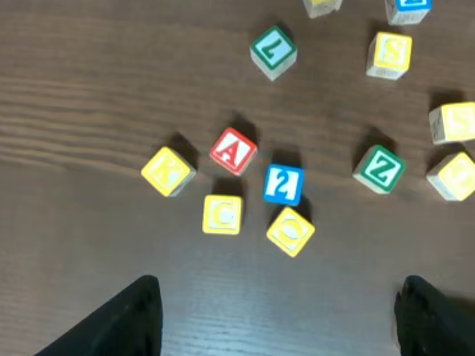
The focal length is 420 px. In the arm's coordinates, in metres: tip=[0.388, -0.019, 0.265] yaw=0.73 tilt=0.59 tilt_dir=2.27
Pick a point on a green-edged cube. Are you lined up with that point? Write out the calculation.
Green-edged cube: pixel (379, 170)
Spot straight below the gripper: (267, 235)
Gap right in the image ≈ 0.091 m
Gap up in the image ≈ 0.053 m
Image right, in the arm's axes = (cos(yaw), sin(yaw)) = (cos(0.73), sin(0.73)) = (0.745, 0.667)
Image up, in the arm's axes = (-sin(yaw), cos(yaw)) = (-0.667, 0.745)
Move = gap right × image right + gap up × image up = 0.091 × (0.745, 0.667) + 0.053 × (-0.667, 0.745) = (0.032, 0.100) m
Target = tip + move = (0.388, -0.019) + (0.032, 0.100) = (0.420, 0.081) m
Distance to move = √(0.032² + 0.100²) = 0.105 m
Lined up (within 0.02 m)? 0.105 ≥ 0.02, so no
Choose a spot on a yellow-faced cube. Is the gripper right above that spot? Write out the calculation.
Yellow-faced cube: pixel (291, 229)
Spot straight below the gripper: (267, 235)
Gap right in the image ≈ 0.019 m
Gap up in the image ≈ 0.005 m
Image right, in the arm's axes = (cos(yaw), sin(yaw)) = (cos(0.73), sin(0.73)) = (0.745, 0.667)
Image up, in the arm's axes = (-sin(yaw), cos(yaw)) = (-0.667, 0.745)
Move = gap right × image right + gap up × image up = 0.019 × (0.745, 0.667) + 0.005 × (-0.667, 0.745) = (0.011, 0.016) m
Target = tip + move = (0.388, -0.019) + (0.011, 0.016) = (0.399, -0.003) m
Distance to move = √(0.011² + 0.016²) = 0.019 m
Lined up (within 0.02 m)? 0.019 < 0.02, so yes
